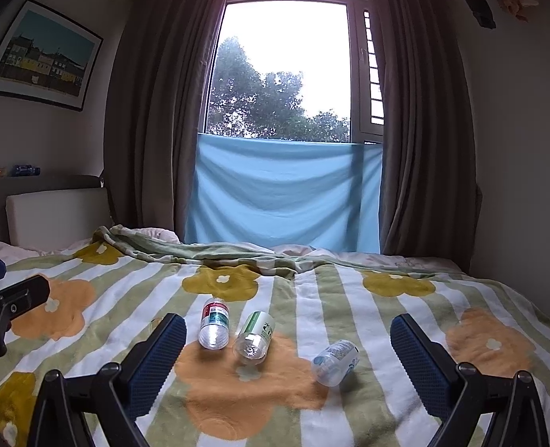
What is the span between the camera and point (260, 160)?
129.1 centimetres

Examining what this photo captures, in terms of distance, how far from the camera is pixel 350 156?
49.86 inches

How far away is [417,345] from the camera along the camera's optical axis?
7.9 cm

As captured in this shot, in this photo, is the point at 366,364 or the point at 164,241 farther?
the point at 164,241

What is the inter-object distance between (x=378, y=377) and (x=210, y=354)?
31.9cm

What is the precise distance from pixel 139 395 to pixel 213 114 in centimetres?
146.3

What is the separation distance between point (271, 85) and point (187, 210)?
2.833 ft

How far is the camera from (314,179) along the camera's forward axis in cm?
128.9

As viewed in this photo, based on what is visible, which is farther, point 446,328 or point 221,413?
point 446,328

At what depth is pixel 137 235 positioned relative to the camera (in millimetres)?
886

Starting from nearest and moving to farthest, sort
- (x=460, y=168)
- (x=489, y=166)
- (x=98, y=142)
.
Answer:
(x=489, y=166) < (x=460, y=168) < (x=98, y=142)

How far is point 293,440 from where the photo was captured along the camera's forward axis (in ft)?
0.715

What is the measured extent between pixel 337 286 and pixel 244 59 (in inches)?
54.49

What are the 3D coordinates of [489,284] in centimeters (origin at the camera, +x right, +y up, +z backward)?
(69.2, -17.6, -54.1)

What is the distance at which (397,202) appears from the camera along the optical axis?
1098 millimetres

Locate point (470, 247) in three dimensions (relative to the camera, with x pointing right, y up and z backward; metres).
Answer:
(1.039, -0.102, -0.996)

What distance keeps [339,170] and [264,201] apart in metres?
0.441

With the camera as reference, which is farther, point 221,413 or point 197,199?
point 197,199

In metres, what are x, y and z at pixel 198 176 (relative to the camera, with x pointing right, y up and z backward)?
(-0.428, 0.271, -1.313)

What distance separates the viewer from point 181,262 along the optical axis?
2.832 ft

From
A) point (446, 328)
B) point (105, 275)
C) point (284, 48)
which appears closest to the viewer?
point (446, 328)

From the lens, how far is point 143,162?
43.74 inches

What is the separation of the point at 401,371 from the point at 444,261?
90.0cm
